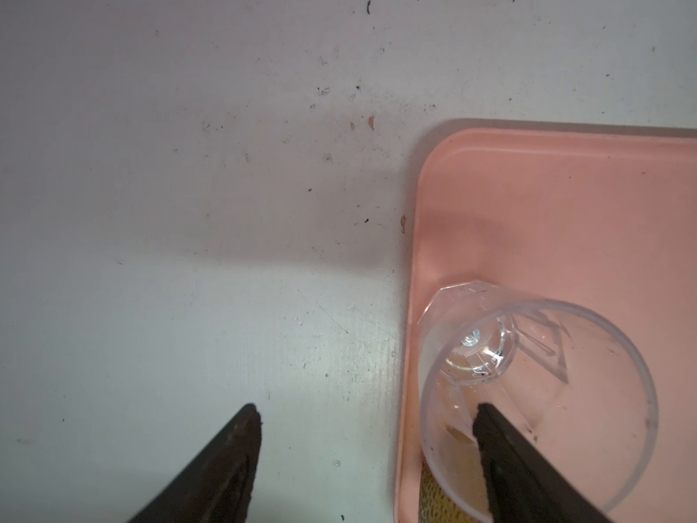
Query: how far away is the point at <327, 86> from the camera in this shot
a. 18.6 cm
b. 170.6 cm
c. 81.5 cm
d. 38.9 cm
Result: a.
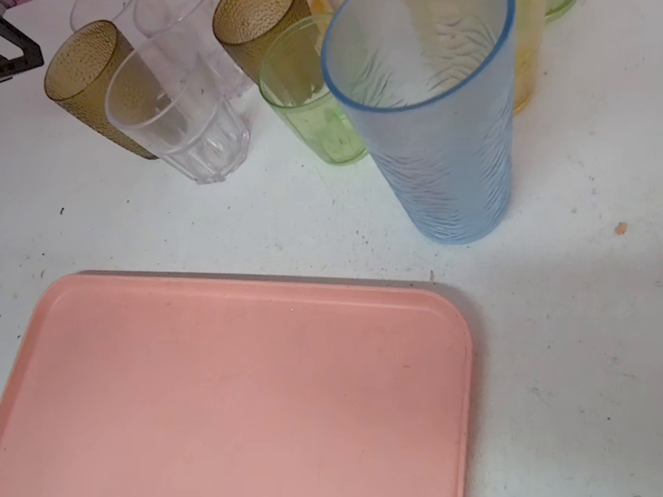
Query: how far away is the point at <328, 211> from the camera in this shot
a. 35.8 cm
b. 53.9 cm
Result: a.
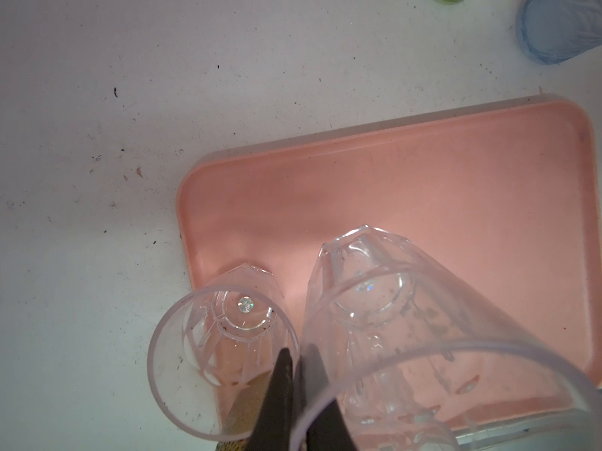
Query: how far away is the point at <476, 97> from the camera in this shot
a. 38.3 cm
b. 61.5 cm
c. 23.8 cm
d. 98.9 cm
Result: c.
